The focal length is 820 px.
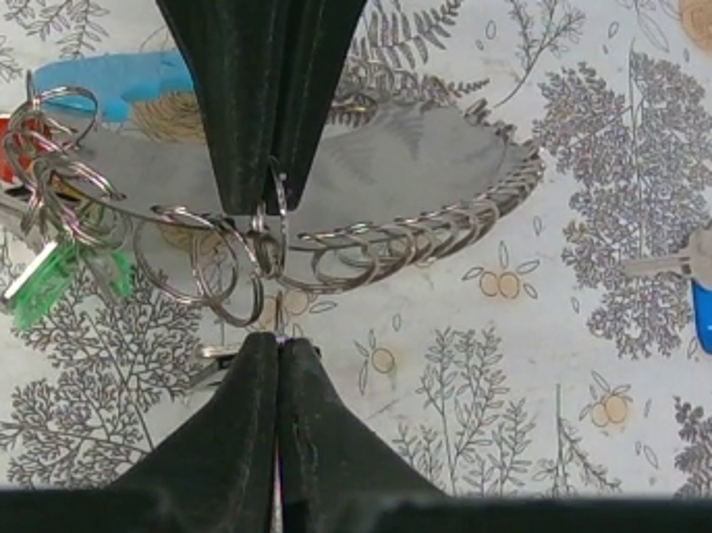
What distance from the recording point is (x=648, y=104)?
34.6 centimetres

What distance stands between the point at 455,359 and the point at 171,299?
0.102 m

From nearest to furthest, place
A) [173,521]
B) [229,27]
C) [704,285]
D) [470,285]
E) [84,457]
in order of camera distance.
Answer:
1. [173,521]
2. [229,27]
3. [84,457]
4. [470,285]
5. [704,285]

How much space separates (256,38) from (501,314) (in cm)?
19.7

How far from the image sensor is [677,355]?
323 mm

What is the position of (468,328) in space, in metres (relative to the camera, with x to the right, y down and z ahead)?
(0.039, 0.022, 0.294)

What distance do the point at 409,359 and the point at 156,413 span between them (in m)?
0.088

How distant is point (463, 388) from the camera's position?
289mm

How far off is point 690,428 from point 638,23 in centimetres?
16.9

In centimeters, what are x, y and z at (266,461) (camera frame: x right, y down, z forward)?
(-1.0, 2.2, 9.0)

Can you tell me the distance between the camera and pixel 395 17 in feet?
1.027

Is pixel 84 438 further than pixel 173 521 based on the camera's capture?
Yes

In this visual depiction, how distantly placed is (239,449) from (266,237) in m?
0.061

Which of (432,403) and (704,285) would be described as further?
(704,285)

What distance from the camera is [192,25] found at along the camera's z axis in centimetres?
14.5

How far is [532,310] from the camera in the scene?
30.5cm

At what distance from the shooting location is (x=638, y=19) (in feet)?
1.166

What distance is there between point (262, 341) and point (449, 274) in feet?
0.534

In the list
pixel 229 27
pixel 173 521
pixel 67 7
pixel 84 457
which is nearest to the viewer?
pixel 173 521

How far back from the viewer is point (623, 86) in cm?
34.4

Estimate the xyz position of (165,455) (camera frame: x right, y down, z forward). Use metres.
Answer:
(-0.021, 0.021, 0.090)

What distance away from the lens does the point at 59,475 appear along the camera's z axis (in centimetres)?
23.5

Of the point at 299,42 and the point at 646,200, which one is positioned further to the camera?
the point at 646,200
